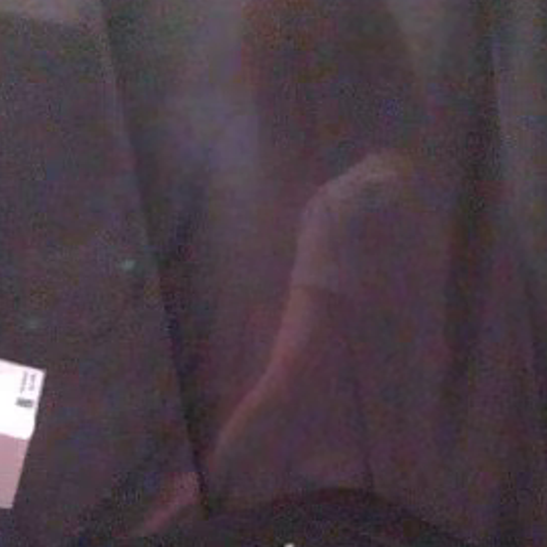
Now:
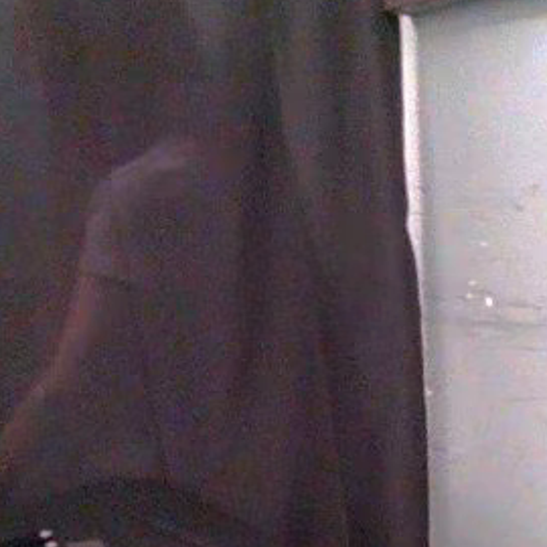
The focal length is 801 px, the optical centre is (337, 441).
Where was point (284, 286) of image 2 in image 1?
[496, 295]
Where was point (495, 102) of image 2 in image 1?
out of view
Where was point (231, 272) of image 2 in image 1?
[442, 282]
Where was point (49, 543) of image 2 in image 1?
out of view
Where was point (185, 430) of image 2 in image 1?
[392, 441]
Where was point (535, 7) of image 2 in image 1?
out of view
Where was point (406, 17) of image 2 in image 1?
out of view
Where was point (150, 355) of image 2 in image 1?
[360, 366]
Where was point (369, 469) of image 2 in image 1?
out of view
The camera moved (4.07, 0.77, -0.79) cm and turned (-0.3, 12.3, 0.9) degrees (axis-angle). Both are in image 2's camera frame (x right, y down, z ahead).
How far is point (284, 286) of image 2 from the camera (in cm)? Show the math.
In image 1: (496, 295)
Lens distortion: small
Corrected for the turn = (496, 295) rotated by (0.3, -12.3, -0.9) degrees = (320, 292)
Parallax in x = 320 - 284 = 36 px
Pixels from centre = 320 - 337 = -17 px
Depth = (focal length * move right - pixels from centre * move ahead) / parallax = (801 * 4.07 - (-17) * (-0.79)) / 36 = (3260.07 - 13.43) / 36 = 3246.64 / 36 = 90.2 cm
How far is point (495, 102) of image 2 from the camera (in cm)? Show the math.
In image 1: out of view, so can't triangulate
Depth ≈ 79.7 cm
